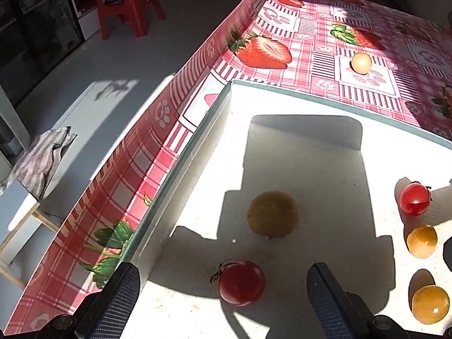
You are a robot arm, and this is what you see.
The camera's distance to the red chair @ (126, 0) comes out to 1441 millimeters.
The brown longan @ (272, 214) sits 140 millimeters from the camera.
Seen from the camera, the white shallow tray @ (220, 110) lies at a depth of 185 millimeters.
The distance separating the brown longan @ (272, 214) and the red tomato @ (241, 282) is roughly 39 millimeters.
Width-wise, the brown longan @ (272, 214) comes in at 28 millimeters.
